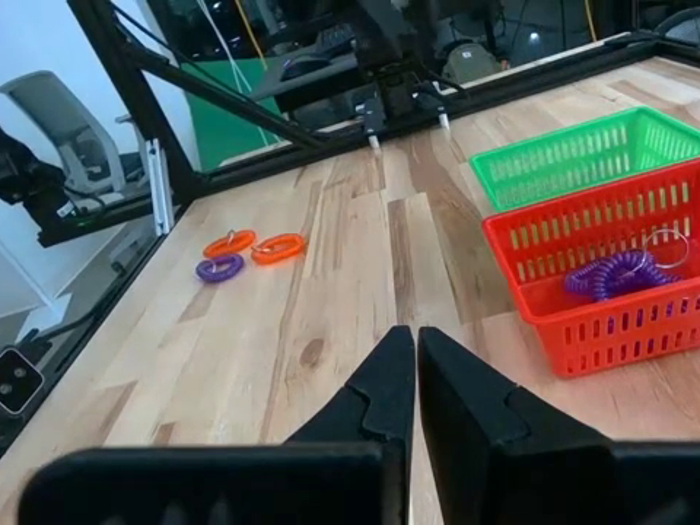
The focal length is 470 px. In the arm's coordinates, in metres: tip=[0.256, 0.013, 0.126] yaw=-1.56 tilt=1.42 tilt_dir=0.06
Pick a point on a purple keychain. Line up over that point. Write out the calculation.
Purple keychain: at (216, 269)
Where the gripper would land: below the picture
Error right in the picture ≈ -0.232 m
Error up in the picture ≈ 0.361 m
Picture right, in the arm's axes = (cos(yaw), sin(yaw)) = (cos(-1.56), sin(-1.56)) = (0.011, -1.000)
Picture up, in the arm's axes = (-sin(yaw), cos(yaw)) = (1.000, 0.011)
Move = error right × picture right + error up × picture up = -0.232 × (0.011, -1.000) + 0.361 × (1.000, 0.011) = (0.358, 0.236) m
Target = tip + move = (0.256, 0.013) + (0.358, 0.236) = (0.614, 0.249) m
Length of the move = √(0.358² + 0.236²) = 0.429 m
Lined up before moving (within 0.02 m)? 0.429 ≥ 0.02, so no
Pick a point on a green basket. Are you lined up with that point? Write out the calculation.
Green basket: at (635, 140)
Where the gripper would land: below the picture
Error right in the picture ≈ 0.188 m
Error up in the picture ≈ 0.309 m
Picture right, in the arm's axes = (cos(yaw), sin(yaw)) = (cos(-1.56), sin(-1.56)) = (0.011, -1.000)
Picture up, in the arm's axes = (-sin(yaw), cos(yaw)) = (1.000, 0.011)
Move = error right × picture right + error up × picture up = 0.188 × (0.011, -1.000) + 0.309 × (1.000, 0.011) = (0.311, -0.185) m
Target = tip + move = (0.256, 0.013) + (0.311, -0.185) = (0.567, -0.172) m
Length of the move = √(0.311² + (-0.185)²) = 0.362 m
Lined up (within 0.02 m)? 0.362 ≥ 0.02, so no
